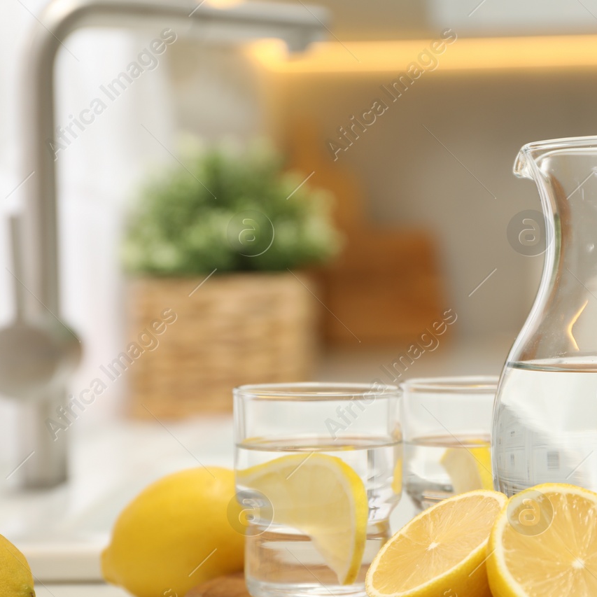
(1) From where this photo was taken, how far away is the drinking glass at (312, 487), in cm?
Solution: 75.1 cm
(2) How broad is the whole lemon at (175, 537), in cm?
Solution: 5.4 cm
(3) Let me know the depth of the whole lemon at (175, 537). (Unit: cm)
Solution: 81.8 cm
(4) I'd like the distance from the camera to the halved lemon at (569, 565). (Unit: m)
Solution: 0.693 m
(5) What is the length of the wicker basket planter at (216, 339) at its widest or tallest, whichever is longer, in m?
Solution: 0.190 m
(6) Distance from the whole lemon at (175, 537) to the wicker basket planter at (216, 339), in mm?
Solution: 845 mm
